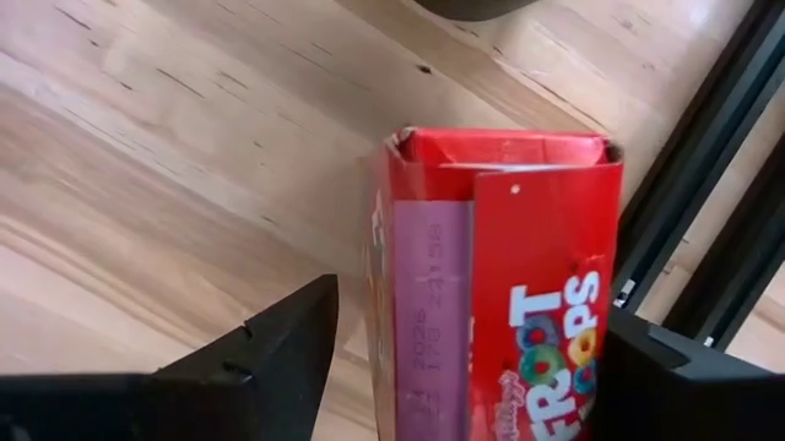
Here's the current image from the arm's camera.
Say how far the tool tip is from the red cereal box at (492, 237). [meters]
0.051m
